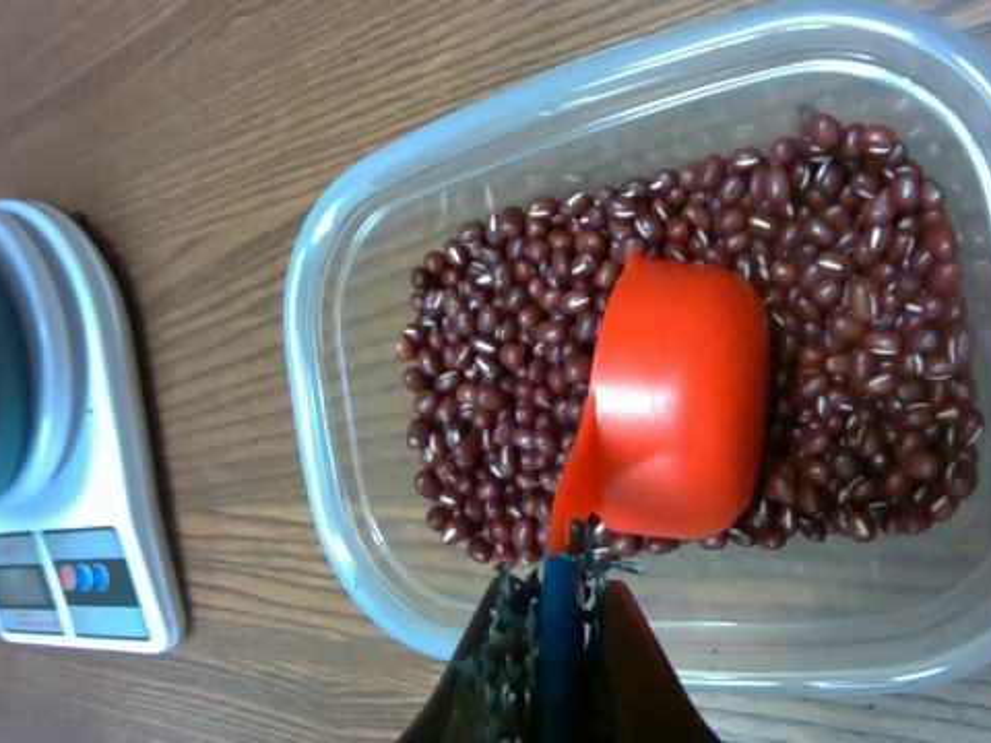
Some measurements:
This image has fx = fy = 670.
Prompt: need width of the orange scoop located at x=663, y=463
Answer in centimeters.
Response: approximately 3.8 cm

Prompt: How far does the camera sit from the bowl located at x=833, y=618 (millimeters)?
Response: approximately 181 mm

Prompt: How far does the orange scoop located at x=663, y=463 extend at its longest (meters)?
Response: approximately 0.057 m

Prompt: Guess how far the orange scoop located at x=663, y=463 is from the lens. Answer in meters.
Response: approximately 0.129 m

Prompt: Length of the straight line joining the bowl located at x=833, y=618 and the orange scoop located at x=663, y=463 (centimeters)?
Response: approximately 8.9 cm

